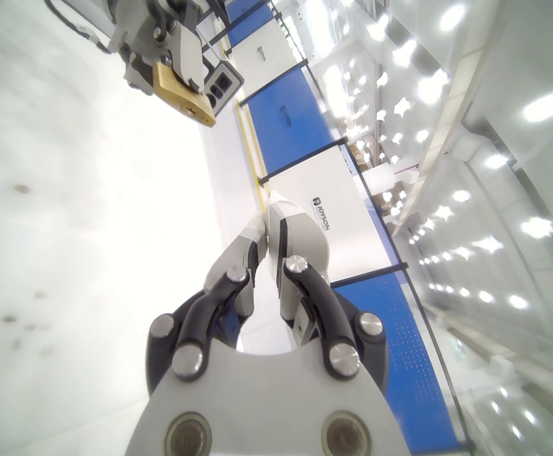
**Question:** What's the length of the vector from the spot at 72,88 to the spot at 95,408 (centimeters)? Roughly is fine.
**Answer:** My estimate is 45 cm.

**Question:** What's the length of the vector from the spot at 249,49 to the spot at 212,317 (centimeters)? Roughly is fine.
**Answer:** My estimate is 473 cm.

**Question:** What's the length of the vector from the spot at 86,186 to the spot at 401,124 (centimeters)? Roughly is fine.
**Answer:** My estimate is 590 cm.

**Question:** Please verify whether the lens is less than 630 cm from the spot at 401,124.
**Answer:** yes

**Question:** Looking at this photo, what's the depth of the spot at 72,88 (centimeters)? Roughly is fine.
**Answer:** 31 cm, roughly.

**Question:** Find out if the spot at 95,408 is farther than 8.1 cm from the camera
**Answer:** yes

